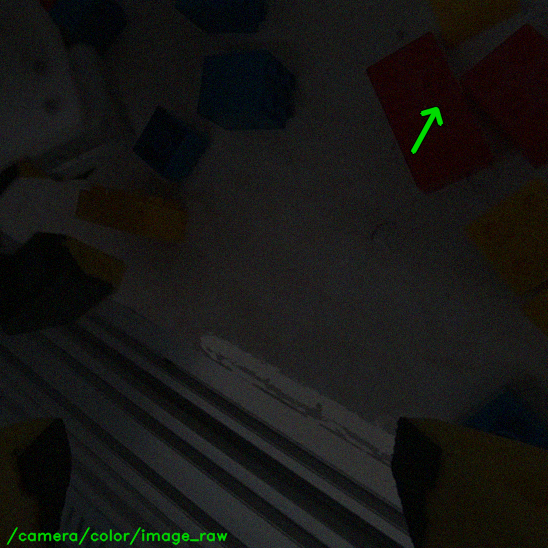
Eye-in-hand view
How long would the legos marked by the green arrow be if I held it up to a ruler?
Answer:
2.6 in
